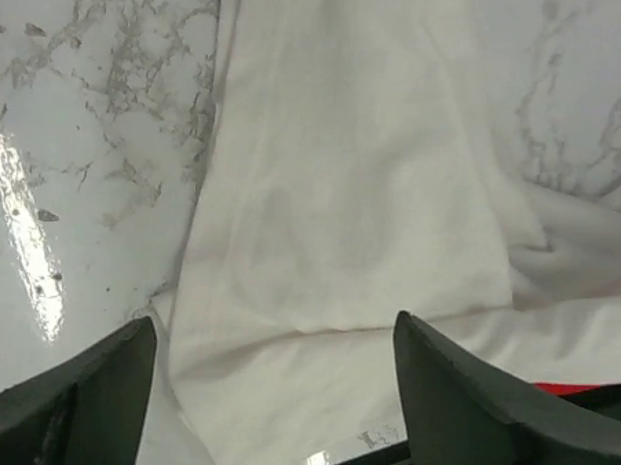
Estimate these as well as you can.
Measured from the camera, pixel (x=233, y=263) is 12.4 inches away.
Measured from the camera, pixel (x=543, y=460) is 2.6 inches away.
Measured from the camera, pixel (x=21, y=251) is 10.7 inches away.
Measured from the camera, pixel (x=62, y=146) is 10.5 inches away.
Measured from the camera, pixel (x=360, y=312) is 13.1 inches away.
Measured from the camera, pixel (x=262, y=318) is 13.0 inches away.
